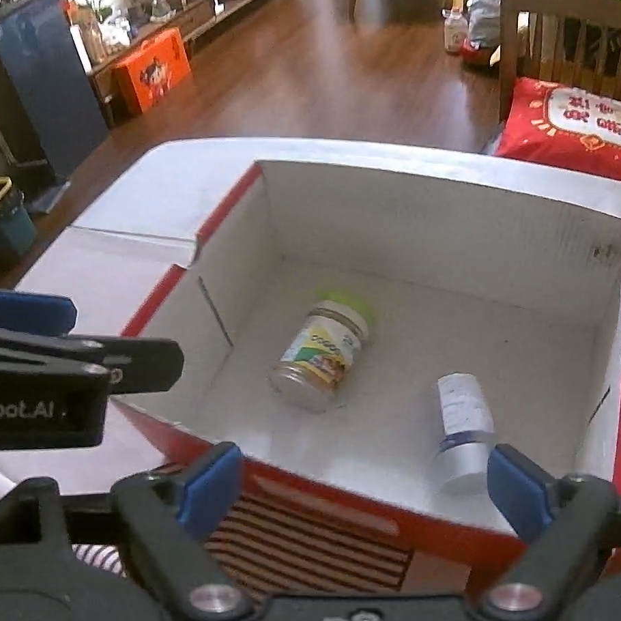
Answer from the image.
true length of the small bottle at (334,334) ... 8.5 cm
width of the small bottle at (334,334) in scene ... 4.3 cm
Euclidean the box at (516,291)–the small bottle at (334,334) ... 14.2 cm
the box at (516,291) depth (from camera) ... 37.3 cm
